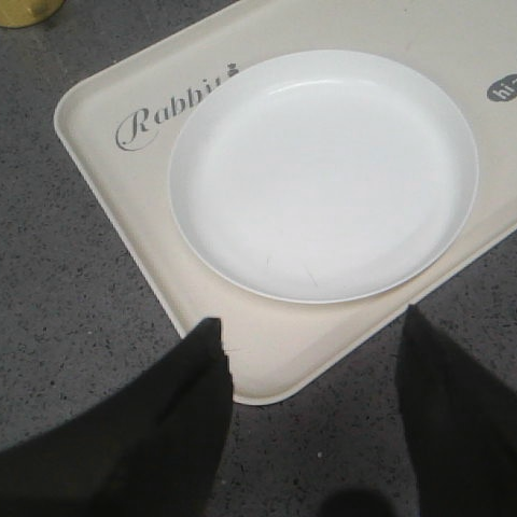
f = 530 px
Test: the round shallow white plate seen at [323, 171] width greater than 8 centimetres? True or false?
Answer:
true
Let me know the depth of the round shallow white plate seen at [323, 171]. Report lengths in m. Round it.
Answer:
0.33 metres
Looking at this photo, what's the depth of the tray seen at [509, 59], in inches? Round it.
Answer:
14 inches
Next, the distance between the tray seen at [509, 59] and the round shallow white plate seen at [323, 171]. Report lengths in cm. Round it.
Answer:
16 centimetres
